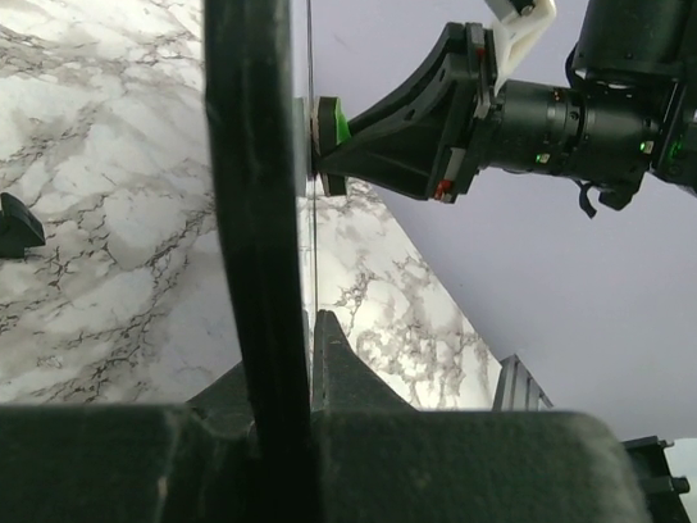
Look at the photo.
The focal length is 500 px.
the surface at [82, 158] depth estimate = 306 millimeters
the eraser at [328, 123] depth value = 332 millimeters
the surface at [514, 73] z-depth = 607 millimeters
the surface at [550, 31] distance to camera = 580 millimeters
